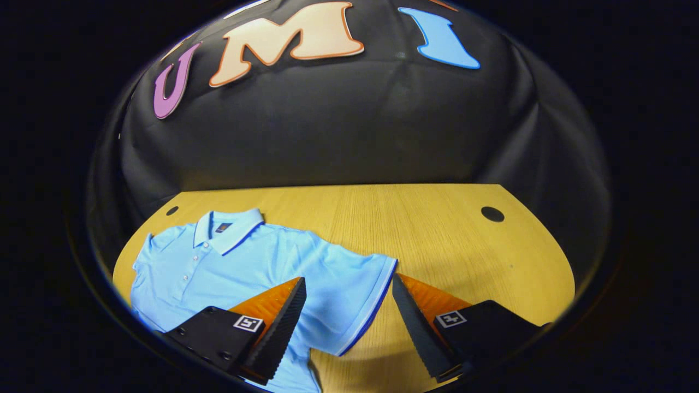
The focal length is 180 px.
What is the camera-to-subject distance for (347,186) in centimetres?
40.3

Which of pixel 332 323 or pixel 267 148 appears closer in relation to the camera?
pixel 332 323

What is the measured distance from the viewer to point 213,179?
39.6 centimetres

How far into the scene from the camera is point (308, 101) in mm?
290

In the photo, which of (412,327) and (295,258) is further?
(295,258)

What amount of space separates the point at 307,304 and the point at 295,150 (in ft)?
1.09

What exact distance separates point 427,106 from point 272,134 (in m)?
0.34

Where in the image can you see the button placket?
(199, 253)

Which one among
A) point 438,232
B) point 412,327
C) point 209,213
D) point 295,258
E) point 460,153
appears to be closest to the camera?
point 412,327

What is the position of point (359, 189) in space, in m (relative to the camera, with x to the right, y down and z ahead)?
(0.021, -0.030, 0.391)

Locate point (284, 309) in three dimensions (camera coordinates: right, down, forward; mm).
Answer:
(-41, 76, 83)

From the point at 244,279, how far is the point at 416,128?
425 mm

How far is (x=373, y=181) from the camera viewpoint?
406 millimetres

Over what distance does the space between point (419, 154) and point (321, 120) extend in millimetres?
227

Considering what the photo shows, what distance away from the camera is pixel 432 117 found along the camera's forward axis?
302 millimetres

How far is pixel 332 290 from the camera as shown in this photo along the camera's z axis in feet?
0.56

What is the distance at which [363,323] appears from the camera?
0.425 ft

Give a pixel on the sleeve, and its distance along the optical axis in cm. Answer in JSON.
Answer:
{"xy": [354, 295], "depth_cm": 16.3}

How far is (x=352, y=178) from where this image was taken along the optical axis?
401 mm
